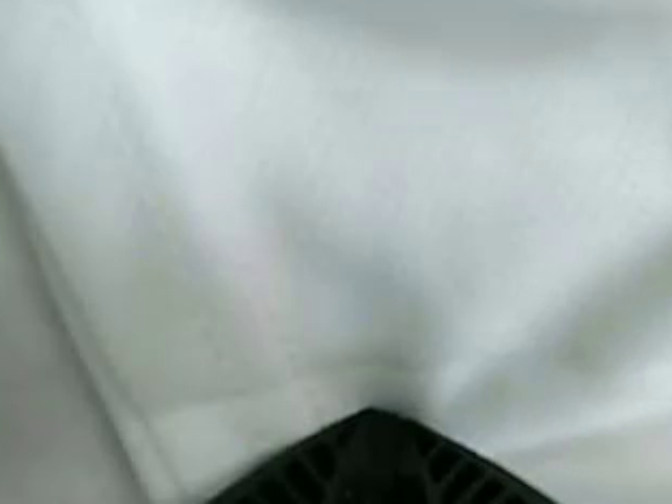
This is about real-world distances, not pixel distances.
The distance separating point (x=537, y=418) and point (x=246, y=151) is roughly fifty-nine millimetres.
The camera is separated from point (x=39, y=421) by one hundred eighteen millimetres.
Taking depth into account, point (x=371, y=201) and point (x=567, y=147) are twenty-eight millimetres apart.
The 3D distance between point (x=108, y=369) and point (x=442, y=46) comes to sixty-one millimetres.
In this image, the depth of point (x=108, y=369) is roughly one hundred thirty millimetres.
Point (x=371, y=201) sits one hundred thirty-three millimetres from the camera.
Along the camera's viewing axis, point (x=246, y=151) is one hundred thirty-one millimetres out.
